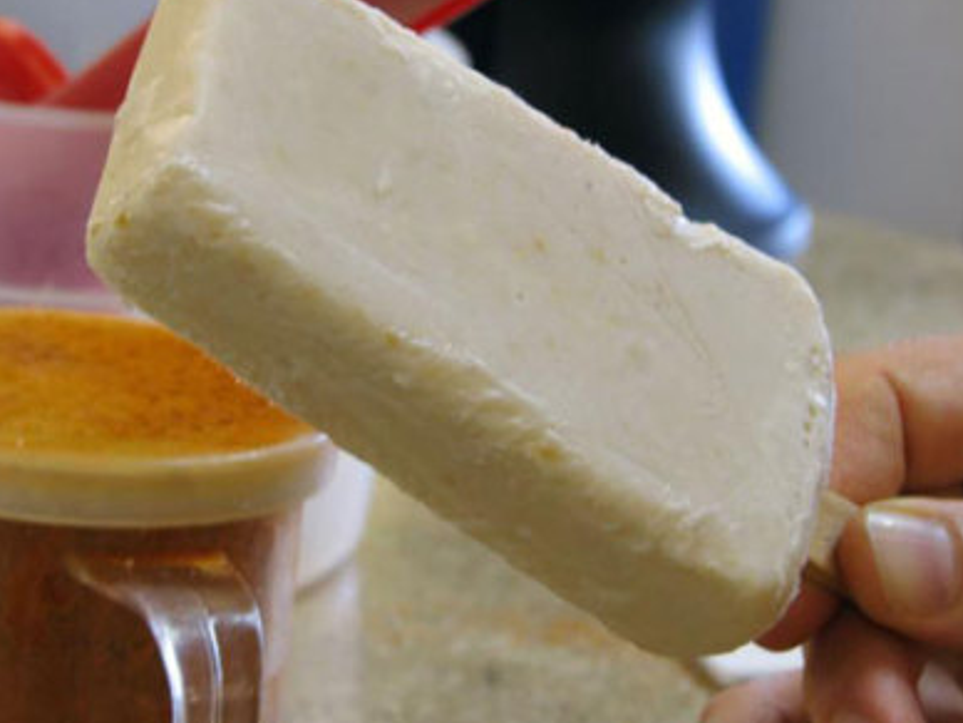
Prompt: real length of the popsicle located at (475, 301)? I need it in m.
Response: About 0.084 meters, I think.

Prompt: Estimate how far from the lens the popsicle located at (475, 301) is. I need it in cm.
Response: 29.5 centimeters from the camera.

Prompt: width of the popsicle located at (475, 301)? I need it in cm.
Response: roughly 3.9 centimeters

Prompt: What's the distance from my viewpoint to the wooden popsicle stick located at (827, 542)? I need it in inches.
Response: About 13.6 inches from the camera.

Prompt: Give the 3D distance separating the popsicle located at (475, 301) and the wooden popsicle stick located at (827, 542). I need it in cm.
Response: approx 7.2 centimeters

